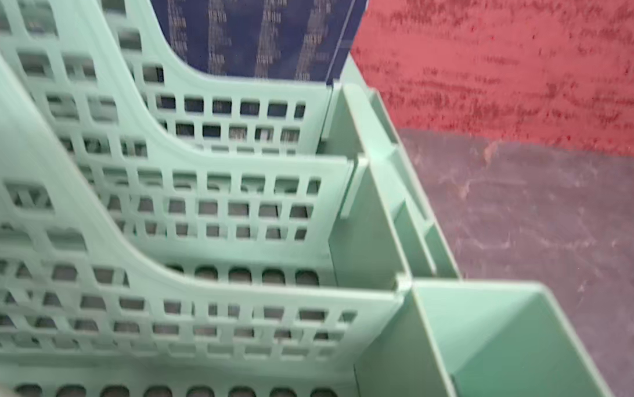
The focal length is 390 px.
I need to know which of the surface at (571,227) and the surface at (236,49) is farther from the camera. Of the surface at (571,227) and the surface at (236,49), the camera is farther from the surface at (571,227).
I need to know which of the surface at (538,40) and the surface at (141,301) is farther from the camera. Of the surface at (538,40) and the surface at (141,301), the camera is farther from the surface at (538,40).
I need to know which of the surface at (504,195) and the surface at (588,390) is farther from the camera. Of the surface at (504,195) and the surface at (588,390), the camera is farther from the surface at (504,195).
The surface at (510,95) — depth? From the lens, the surface at (510,95) is about 46.6 centimetres away.
